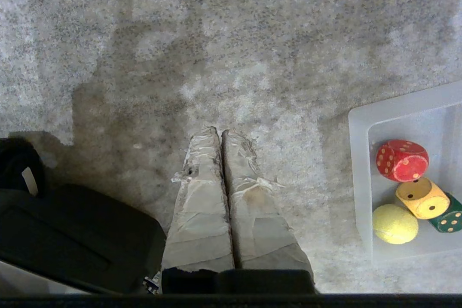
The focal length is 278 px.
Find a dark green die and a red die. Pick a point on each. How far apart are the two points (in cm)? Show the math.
Dark green die: pixel (450, 217), depth ≈ 43.1 cm
Red die: pixel (401, 160), depth ≈ 40.4 cm
Gap in the image plane ≈ 13.1 cm
Depth gap = 43.1 − 40.4 = 2.7 cm
Straight-line distance = √(gap in the image plane² + depth gap²) = √(13.1² + 2.7²) = 13.4 cm
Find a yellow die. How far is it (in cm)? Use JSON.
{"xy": [421, 198], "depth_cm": 41.9}
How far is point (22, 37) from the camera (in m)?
0.385
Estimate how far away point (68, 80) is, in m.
0.411
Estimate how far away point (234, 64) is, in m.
0.387
